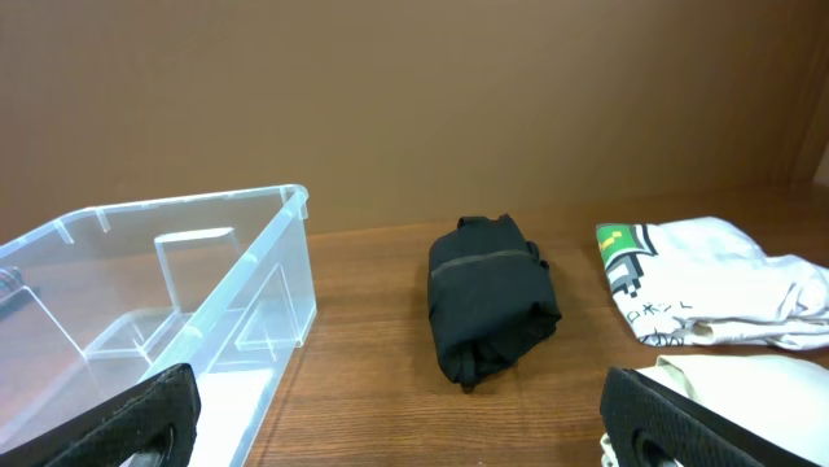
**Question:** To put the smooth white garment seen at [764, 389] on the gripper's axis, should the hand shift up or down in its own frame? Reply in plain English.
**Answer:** To aim directly at the smooth white garment seen at [764, 389], the end effector must shift, in its own frame, down.

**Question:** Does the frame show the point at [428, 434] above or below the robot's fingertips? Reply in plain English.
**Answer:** In the frame, the point at [428, 434] is below the robot's fingertips.

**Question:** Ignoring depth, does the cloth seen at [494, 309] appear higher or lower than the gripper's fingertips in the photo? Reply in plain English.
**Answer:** The cloth seen at [494, 309] is higher in the photo.

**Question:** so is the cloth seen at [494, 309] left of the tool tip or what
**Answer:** no

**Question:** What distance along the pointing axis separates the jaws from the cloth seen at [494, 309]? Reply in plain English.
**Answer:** Only counting the approach direction, the cloth seen at [494, 309] is forward of the fingertip plane by 19.6 cm.

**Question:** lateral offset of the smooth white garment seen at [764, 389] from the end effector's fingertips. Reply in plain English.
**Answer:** The horizontal offset in the image from the tool tip to the smooth white garment seen at [764, 389] is 19.1 cm to the right.

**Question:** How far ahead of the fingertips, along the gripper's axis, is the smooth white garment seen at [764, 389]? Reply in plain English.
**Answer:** Measured along the approach axis, the fingertips are short of the smooth white garment seen at [764, 389] by 9.9 cm.

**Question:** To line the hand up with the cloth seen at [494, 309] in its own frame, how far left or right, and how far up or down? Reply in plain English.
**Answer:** The alignment correction needed for the cloth seen at [494, 309] in the gripper's frame is 6.2 cm to the right and 11.6 cm down.

